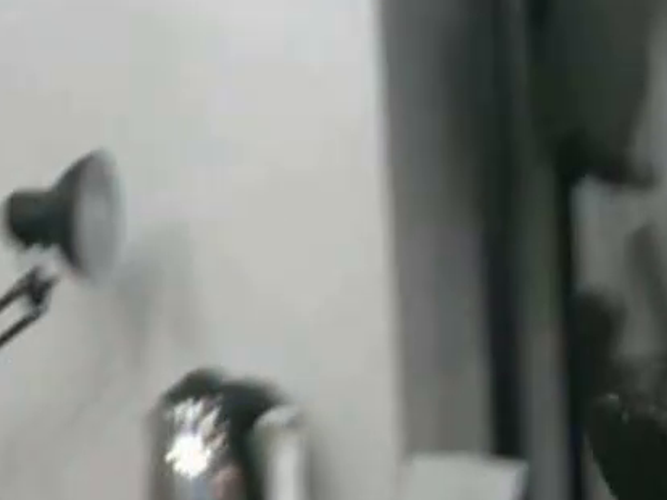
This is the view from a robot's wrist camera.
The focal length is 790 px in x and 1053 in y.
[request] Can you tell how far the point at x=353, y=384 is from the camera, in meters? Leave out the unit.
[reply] 0.970
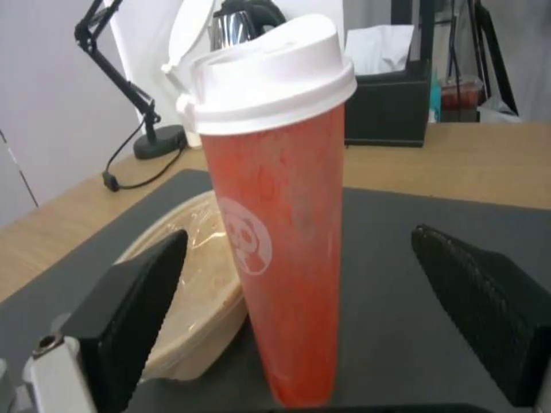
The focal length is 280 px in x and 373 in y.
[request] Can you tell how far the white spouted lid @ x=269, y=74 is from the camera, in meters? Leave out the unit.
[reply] 0.100
